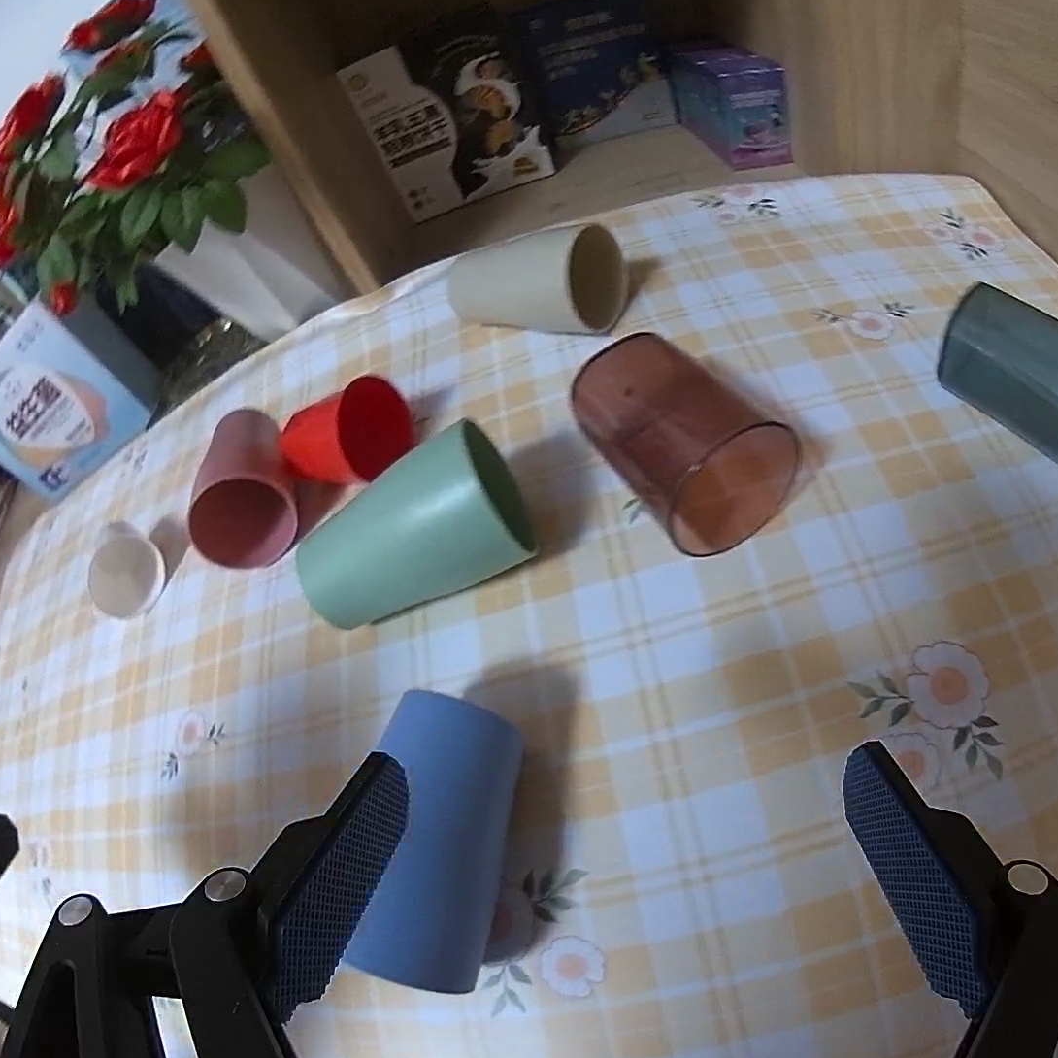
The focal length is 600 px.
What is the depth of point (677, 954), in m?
0.20
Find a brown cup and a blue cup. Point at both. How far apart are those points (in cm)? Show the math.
Brown cup: at (703, 458), depth ≈ 21.3 cm
Blue cup: at (422, 932), depth ≈ 16.6 cm
Offset across the image ≈ 18.5 cm
Depth offset = 21.3 − 16.6 = 4.7 cm
Total distance = √(offset across the image² + depth offset²) = √(18.5² + 4.7²) = 19.1 cm
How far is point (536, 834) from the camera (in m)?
0.23
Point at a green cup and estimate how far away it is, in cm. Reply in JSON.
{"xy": [444, 520], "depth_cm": 23.6}
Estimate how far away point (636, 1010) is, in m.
0.19
